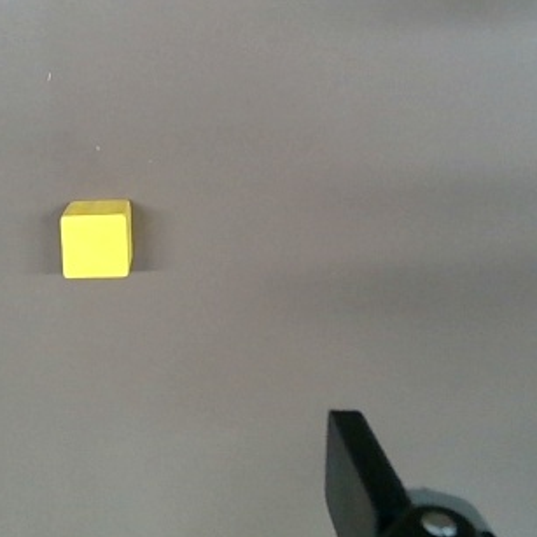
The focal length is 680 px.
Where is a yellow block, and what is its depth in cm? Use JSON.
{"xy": [95, 226], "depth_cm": 50.4}
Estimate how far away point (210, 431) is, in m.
0.596
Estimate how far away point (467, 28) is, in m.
0.522
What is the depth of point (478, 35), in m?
0.523
